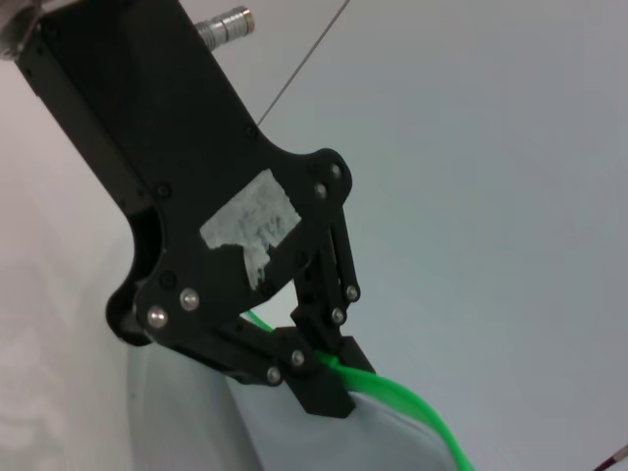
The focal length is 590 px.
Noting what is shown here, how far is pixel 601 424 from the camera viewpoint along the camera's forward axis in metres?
0.39

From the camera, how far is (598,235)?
386 millimetres

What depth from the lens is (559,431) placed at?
404 mm

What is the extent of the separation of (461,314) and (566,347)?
3.08 inches

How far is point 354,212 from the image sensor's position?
510 millimetres

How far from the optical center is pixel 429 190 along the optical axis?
0.47 m

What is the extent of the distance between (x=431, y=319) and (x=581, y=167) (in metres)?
0.16

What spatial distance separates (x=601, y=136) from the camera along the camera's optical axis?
0.38m

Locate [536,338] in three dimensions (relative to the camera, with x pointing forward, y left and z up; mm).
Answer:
(414, -149, -70)

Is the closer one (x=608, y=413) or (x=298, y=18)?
(x=608, y=413)

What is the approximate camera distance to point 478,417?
0.44m

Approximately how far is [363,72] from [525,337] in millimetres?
248

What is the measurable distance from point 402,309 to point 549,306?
11.9cm

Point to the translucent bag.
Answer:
[314, 438]

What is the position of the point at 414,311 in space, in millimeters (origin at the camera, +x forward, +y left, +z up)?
(478, -76, -60)

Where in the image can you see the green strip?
(413,406)

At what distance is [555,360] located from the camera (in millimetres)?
406
